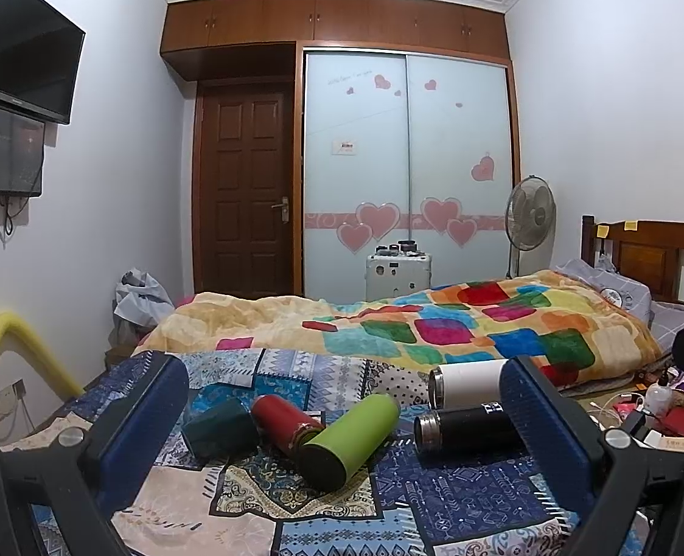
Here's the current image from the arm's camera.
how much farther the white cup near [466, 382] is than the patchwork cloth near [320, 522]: 19.7 centimeters
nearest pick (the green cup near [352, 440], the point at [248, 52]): the green cup near [352, 440]
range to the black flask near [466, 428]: 41.6 centimeters
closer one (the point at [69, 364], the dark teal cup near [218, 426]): the dark teal cup near [218, 426]
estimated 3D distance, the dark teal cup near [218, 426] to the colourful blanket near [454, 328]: 80.1 centimeters
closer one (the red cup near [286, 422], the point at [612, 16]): the red cup near [286, 422]
